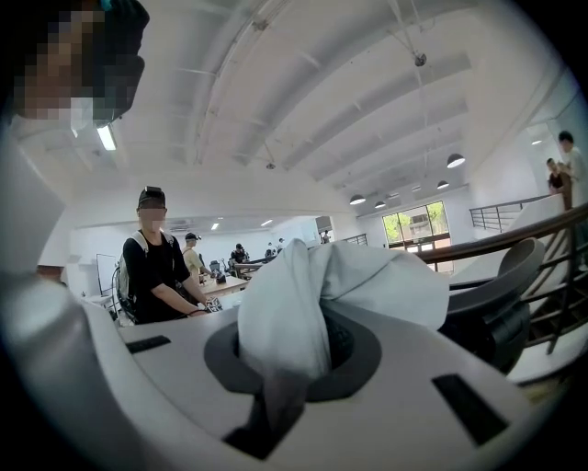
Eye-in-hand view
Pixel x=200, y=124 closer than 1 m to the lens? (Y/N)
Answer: N
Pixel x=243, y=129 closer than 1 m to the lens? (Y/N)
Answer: N
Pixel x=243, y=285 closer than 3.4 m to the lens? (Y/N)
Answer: Y
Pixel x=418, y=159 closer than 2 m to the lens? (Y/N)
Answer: N
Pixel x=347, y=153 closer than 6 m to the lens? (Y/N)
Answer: Y
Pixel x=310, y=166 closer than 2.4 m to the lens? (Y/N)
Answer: N
